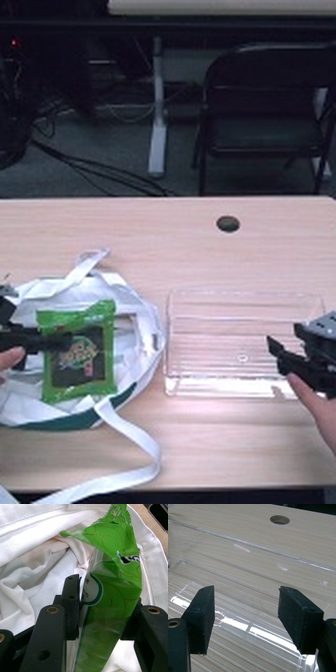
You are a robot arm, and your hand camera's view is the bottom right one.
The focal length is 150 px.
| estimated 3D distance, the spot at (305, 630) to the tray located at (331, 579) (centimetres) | 23 |
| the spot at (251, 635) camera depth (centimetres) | 19 |
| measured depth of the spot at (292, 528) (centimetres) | 37 |
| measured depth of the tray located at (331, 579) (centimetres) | 27 |
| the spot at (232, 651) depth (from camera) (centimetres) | 18 |
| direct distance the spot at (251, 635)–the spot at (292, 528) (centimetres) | 28 |
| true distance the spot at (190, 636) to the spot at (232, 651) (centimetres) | 13 |
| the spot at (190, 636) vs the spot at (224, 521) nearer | spot at (190, 636) |
